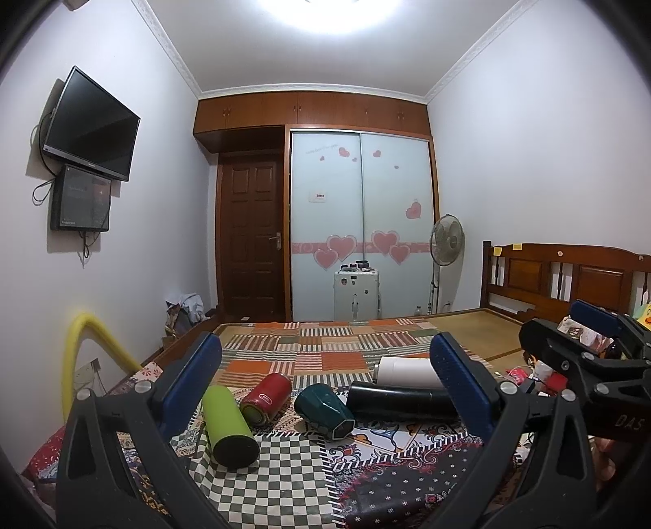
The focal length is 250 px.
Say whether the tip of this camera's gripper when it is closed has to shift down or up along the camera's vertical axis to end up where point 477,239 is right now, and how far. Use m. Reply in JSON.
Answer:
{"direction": "up", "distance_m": 0.213}

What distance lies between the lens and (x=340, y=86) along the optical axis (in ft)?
7.156

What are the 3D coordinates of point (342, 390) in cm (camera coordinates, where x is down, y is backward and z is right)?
(27.2, -48.0, 3.6)

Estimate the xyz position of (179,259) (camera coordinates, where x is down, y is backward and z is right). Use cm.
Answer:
(-1.7, -203.9, -136.0)

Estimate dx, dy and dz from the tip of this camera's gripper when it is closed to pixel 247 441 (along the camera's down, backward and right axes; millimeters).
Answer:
(198, -120, -101)

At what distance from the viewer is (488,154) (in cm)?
150.2

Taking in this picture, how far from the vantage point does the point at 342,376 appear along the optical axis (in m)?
0.866

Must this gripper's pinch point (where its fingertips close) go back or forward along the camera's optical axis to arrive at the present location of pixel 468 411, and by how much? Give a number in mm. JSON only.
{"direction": "back", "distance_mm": 60}

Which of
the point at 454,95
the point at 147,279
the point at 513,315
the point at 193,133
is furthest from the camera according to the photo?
the point at 193,133

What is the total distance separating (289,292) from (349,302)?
624 millimetres

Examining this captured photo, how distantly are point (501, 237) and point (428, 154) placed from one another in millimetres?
1330

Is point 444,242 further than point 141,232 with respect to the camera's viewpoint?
Yes

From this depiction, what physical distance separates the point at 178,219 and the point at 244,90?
1.505 m

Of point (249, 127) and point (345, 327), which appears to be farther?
point (249, 127)

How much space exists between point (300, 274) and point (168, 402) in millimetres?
2297

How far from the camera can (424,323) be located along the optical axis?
4.732 feet

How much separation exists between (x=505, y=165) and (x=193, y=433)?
6.712 feet

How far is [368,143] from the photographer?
2306 mm

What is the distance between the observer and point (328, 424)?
30.5 cm

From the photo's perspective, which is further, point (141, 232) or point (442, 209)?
point (442, 209)

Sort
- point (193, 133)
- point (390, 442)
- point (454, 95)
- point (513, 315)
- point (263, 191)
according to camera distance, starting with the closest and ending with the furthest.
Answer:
point (390, 442), point (513, 315), point (454, 95), point (193, 133), point (263, 191)

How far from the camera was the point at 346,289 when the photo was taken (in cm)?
200.1

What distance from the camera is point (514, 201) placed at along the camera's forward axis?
129.6 centimetres

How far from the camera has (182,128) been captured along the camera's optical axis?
1859mm

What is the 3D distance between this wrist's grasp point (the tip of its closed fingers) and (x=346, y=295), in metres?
1.896

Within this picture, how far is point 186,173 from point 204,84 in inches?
39.07

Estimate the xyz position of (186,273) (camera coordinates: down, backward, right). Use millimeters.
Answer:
(114, -2196, -1368)
